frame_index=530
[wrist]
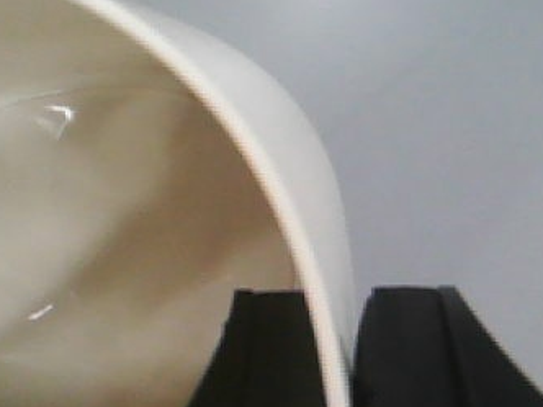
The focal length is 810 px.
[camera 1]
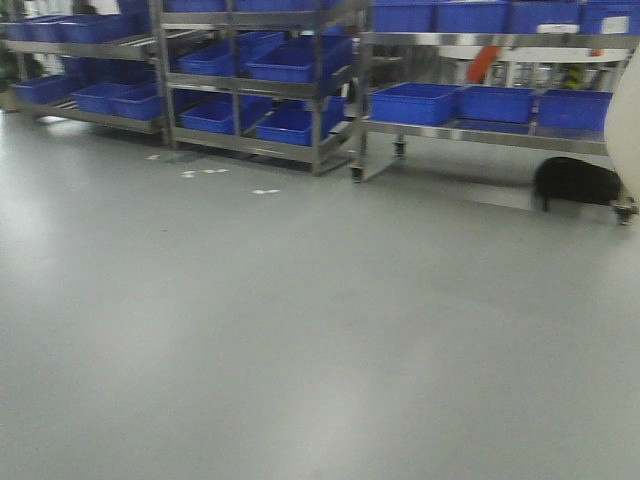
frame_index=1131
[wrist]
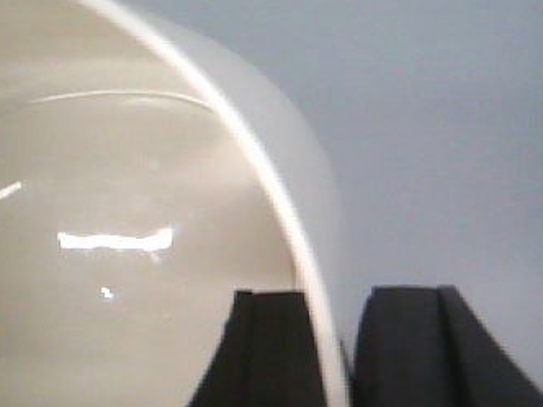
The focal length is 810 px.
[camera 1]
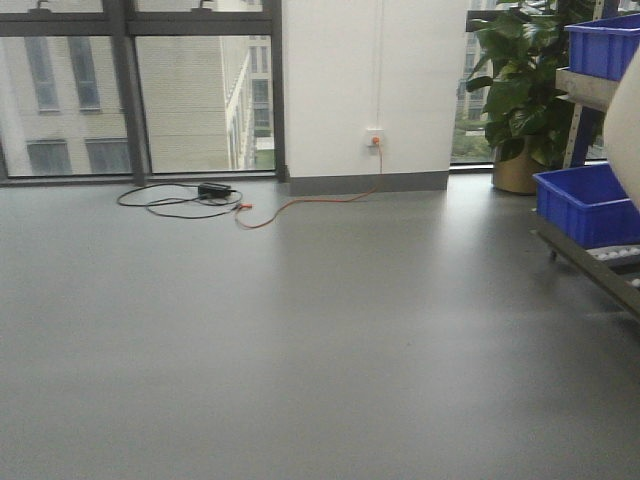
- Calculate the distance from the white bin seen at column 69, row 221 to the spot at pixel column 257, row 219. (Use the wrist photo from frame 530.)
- It comes to 44mm.
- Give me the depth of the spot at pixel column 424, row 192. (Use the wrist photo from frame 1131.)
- The camera is 1258mm from the spot at pixel column 424, row 192.
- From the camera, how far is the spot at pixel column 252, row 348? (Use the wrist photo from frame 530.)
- Roughly 102mm.
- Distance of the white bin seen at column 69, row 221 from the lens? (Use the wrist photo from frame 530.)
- It's about 195mm away.
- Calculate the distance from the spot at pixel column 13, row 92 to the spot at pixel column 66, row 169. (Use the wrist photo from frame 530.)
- Somewhere around 22mm.
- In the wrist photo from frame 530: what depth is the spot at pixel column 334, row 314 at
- Estimated at 97mm.
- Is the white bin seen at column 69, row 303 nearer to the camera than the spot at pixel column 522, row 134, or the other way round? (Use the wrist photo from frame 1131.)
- The white bin seen at column 69, row 303 is closer.
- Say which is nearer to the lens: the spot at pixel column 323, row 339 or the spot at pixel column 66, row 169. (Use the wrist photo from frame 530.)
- It looks like the spot at pixel column 323, row 339 is nearer.
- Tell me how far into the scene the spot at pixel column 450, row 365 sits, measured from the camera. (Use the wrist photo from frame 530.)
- 95mm or so.
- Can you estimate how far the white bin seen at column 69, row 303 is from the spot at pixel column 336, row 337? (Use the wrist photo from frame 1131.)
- Roughly 99mm.
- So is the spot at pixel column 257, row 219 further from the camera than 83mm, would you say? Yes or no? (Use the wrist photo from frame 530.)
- Yes
